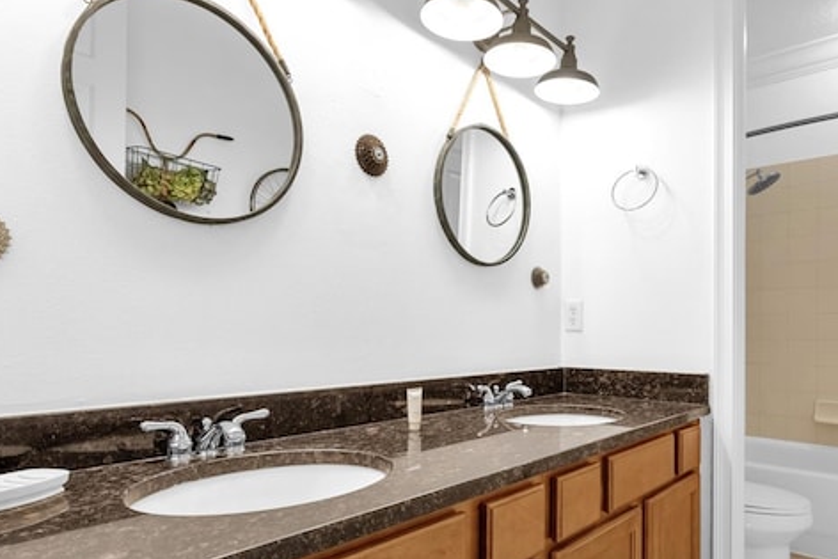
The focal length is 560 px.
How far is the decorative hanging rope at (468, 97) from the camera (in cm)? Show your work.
Edge pixels: (483, 64), (447, 137)
Actual size ≈ 27.9 cm
Apparent size = √((483 − 447)² + (137 − 64)²) = 81 px
Depth = focal length × actual size ÷ apparent size = 560 × 27.9 ÷ 81 = 192.9 cm
